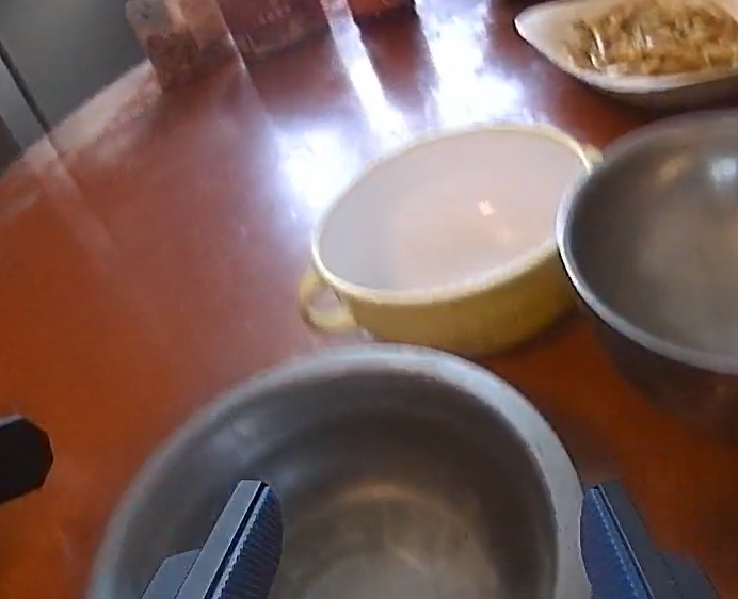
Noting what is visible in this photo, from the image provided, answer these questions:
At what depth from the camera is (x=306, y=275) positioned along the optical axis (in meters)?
0.329

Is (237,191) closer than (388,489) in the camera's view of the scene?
No

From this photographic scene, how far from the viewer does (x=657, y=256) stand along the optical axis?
203mm

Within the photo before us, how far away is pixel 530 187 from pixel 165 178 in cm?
33.2

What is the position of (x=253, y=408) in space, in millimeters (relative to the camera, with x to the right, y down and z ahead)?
(-38, 35, 211)

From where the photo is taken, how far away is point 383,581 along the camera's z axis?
0.637 ft

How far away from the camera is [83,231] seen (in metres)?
0.487

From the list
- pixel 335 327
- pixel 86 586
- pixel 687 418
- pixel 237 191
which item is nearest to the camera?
pixel 687 418

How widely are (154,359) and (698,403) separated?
0.865 ft

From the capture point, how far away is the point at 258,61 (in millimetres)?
633

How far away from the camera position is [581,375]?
0.741ft

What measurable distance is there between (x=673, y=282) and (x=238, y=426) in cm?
15.1

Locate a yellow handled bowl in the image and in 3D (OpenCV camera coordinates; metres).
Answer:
[439, 245], at (0.031, -0.024, 0.292)

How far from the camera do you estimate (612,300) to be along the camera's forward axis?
19.2 centimetres

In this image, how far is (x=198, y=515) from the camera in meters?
0.199

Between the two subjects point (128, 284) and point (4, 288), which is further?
point (4, 288)

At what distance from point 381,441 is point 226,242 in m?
0.217

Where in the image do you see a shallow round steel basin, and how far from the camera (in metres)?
(341, 577), 0.200 metres

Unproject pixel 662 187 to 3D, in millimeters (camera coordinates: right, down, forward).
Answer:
(99, -39, 206)
